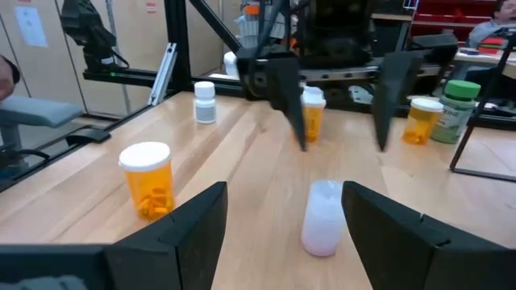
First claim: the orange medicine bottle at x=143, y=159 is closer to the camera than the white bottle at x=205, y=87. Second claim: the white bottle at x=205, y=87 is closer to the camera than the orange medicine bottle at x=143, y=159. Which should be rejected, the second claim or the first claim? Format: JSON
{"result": "the second claim"}
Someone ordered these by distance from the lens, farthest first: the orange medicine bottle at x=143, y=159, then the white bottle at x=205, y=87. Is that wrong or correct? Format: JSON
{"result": "wrong"}
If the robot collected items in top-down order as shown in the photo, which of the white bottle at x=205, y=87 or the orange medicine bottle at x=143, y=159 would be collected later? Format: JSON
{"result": "the orange medicine bottle"}
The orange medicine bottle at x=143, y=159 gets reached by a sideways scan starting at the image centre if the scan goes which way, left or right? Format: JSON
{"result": "left"}
